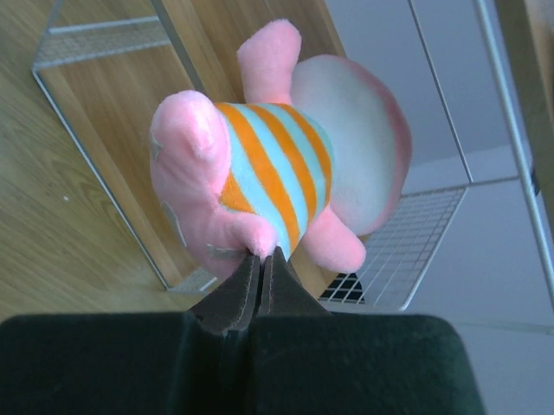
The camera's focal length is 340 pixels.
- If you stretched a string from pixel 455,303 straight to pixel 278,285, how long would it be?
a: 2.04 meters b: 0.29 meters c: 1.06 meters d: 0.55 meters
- d
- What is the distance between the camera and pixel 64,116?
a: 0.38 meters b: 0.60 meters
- a
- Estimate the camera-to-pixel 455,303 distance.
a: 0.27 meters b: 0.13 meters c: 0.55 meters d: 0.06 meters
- c
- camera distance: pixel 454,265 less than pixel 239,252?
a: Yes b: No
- b
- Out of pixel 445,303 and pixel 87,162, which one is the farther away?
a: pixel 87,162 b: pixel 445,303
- b
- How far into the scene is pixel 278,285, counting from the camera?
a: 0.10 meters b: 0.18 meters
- a
